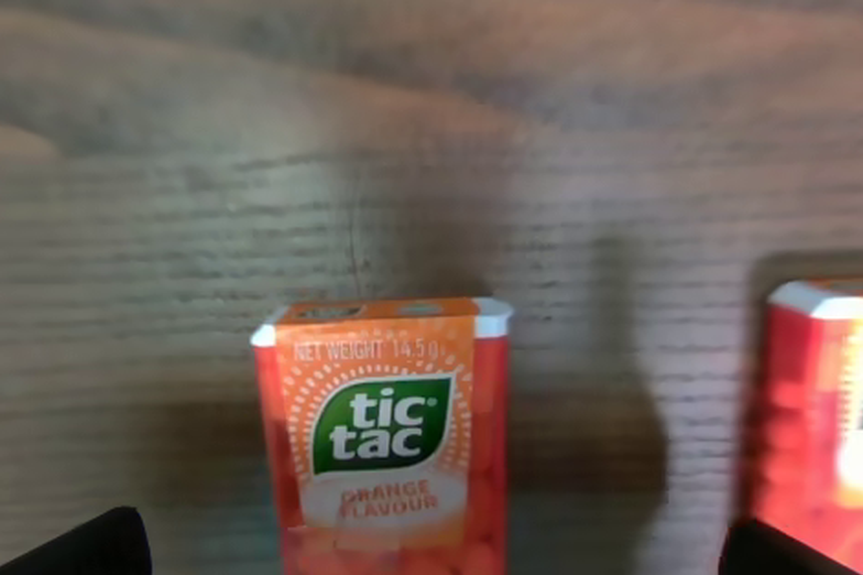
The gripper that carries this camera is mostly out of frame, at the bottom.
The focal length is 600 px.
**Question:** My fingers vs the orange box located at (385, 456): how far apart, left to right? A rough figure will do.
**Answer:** For the orange box located at (385, 456): 6 mm left.

